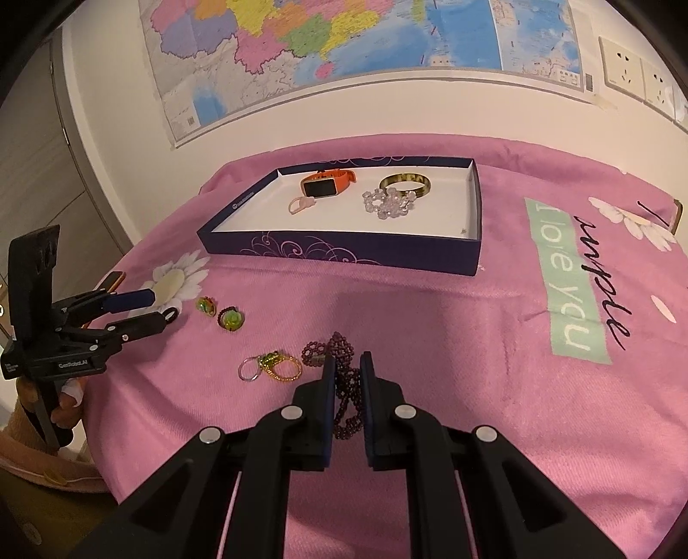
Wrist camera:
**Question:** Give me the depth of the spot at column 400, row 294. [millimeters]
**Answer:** 181 mm

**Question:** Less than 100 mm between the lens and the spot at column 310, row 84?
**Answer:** No

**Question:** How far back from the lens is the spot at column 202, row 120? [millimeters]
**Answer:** 457 mm

